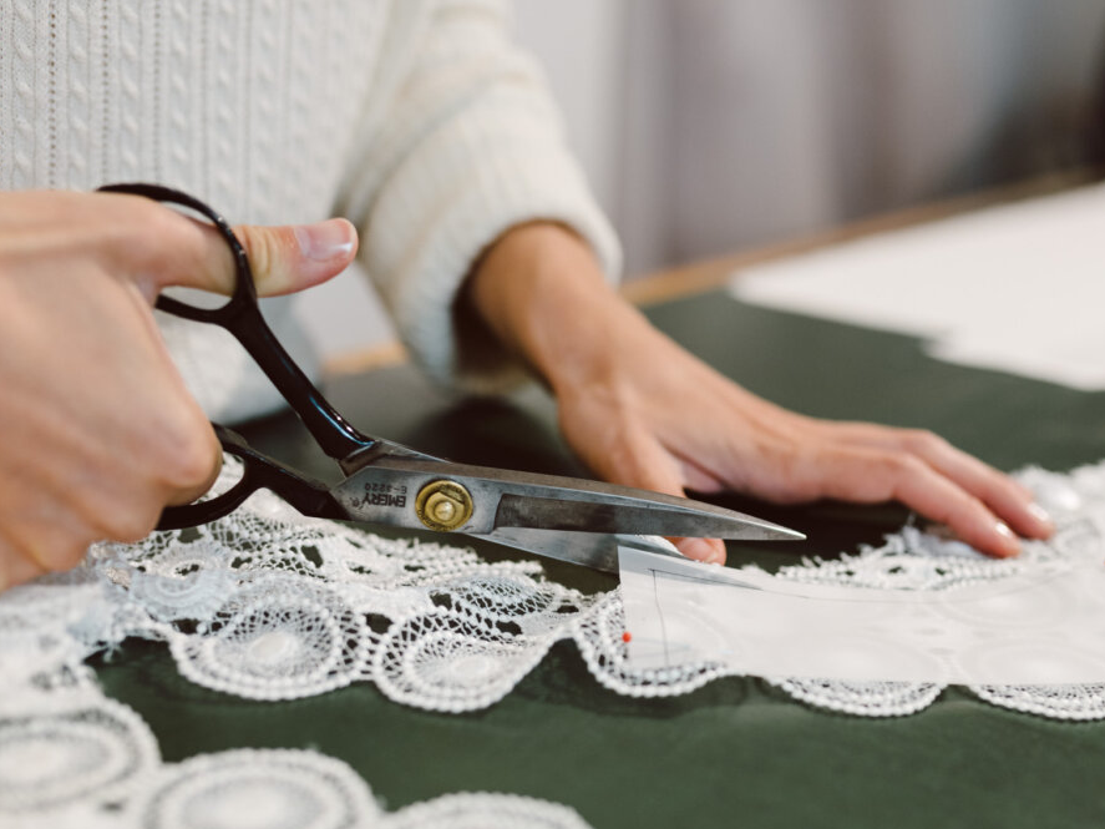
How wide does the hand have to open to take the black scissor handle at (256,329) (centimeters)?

3.4 cm or so.

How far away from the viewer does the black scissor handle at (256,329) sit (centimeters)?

About 49.7 cm.

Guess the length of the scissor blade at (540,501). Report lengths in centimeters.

around 13.2 cm

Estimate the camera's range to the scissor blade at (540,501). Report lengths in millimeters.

Its depth is about 513 mm.

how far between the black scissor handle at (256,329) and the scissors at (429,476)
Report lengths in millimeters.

About 62 mm.

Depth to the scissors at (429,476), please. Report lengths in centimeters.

That's 50.6 cm.

